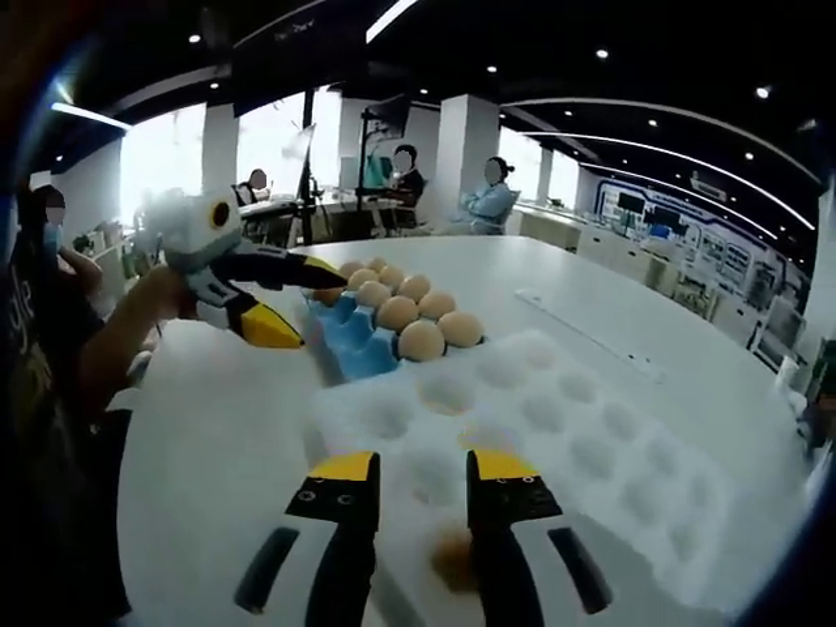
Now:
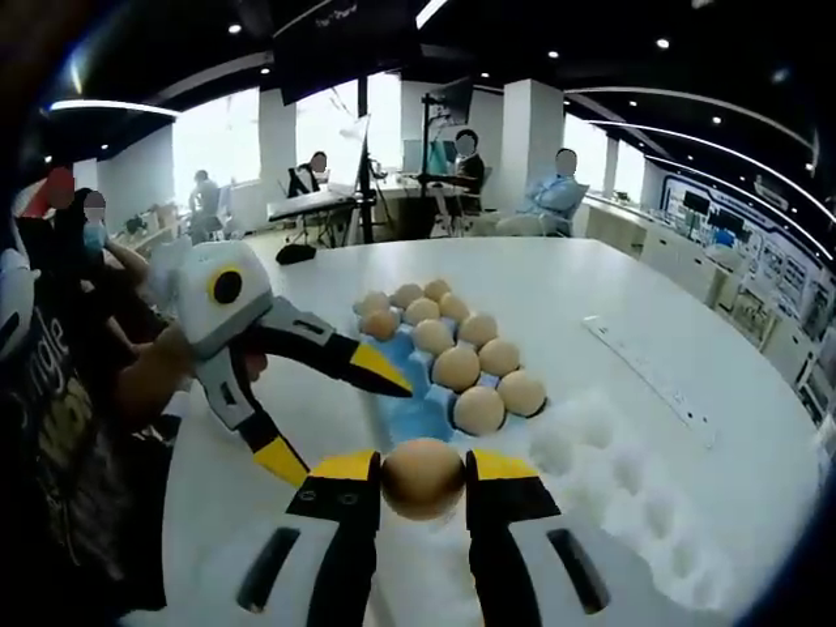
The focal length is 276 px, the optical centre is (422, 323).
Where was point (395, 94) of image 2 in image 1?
[335, 111]
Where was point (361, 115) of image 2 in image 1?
[305, 126]
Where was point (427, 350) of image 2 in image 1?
[370, 306]
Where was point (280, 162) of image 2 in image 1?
[220, 181]
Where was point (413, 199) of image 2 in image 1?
[349, 213]
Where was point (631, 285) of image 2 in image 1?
[562, 267]
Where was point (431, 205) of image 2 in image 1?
[367, 219]
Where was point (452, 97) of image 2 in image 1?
[390, 112]
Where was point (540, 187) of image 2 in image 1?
[472, 196]
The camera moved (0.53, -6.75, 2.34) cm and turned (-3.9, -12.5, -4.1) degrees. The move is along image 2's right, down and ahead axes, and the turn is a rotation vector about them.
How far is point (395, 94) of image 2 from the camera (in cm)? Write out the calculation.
Match in image 1: (335, 111)
Lens distortion: too large to triangulate
Depth by eye ≈ 337.8 cm
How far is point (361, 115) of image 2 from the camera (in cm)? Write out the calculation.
Match in image 1: (305, 126)
Lens distortion: too large to triangulate
Depth by eye ≈ 67.1 cm
